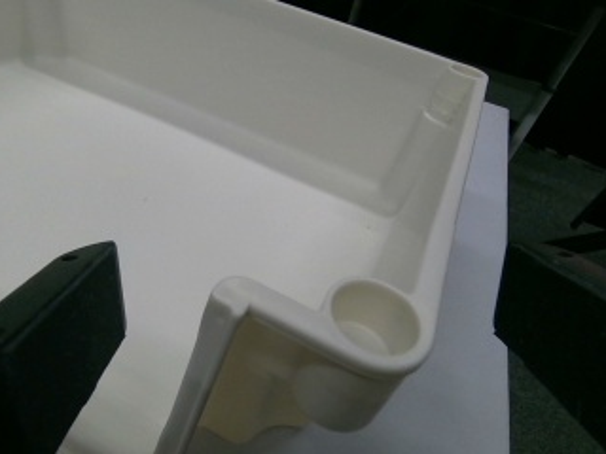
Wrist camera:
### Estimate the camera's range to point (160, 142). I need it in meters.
0.242 meters

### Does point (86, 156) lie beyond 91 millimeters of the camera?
Yes

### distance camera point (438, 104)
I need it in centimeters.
21.4 centimeters

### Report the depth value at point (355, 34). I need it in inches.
8.6 inches

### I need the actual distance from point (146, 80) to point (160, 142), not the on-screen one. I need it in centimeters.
6.6 centimeters

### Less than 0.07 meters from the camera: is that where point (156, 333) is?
No

